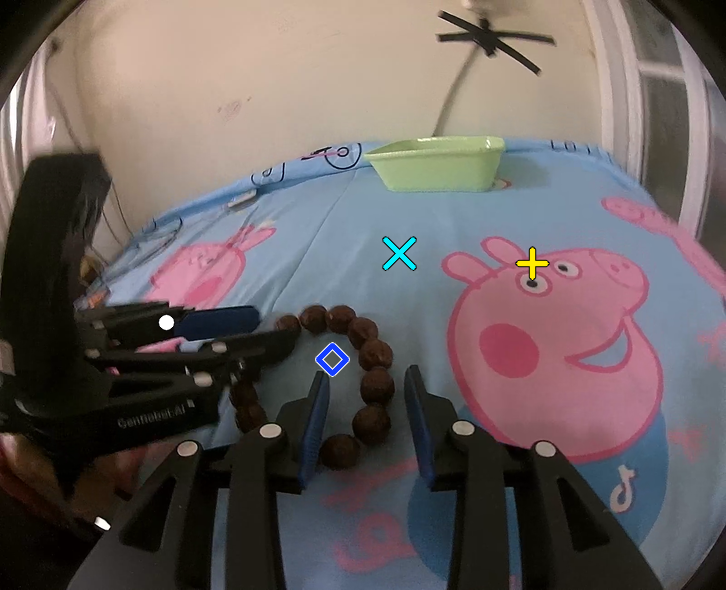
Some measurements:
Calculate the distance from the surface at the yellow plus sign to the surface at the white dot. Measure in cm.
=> 23.6 cm
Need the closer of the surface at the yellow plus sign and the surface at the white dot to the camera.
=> the surface at the white dot
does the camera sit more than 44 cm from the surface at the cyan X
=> no
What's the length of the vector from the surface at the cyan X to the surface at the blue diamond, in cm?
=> 10.3 cm
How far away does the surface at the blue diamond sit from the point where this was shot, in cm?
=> 14.6 cm
